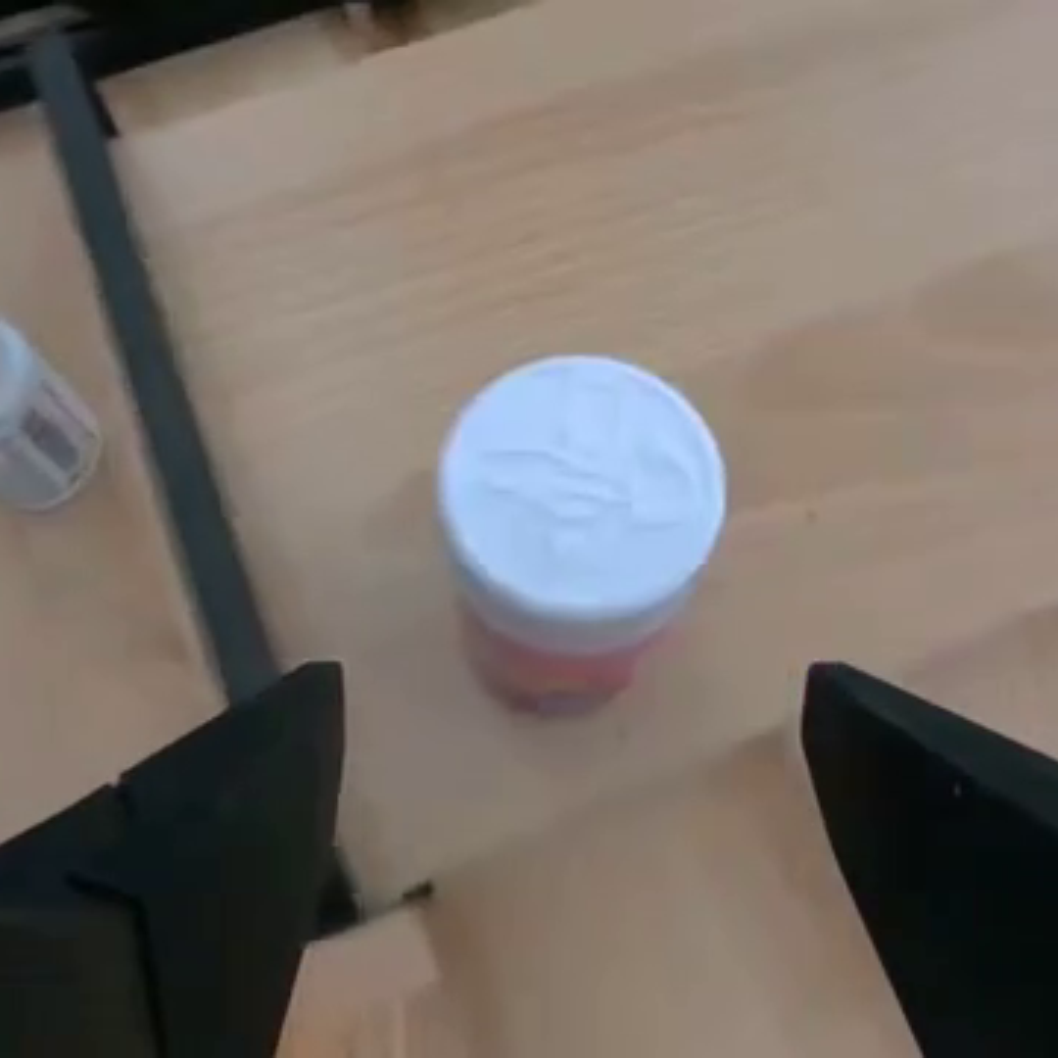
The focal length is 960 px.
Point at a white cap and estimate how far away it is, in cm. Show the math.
Pixel: (577, 465)
Edges: (581, 357), (581, 653)
Apparent span = 653 - 357 = 296 px
Actual span ≈ 4.1 cm
Distance = focal length · actual span / apparent span = 960 · 4.1 / 296 = 13.3 cm
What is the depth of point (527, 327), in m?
0.223
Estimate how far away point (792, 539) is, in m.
0.205
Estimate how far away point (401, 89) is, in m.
0.247
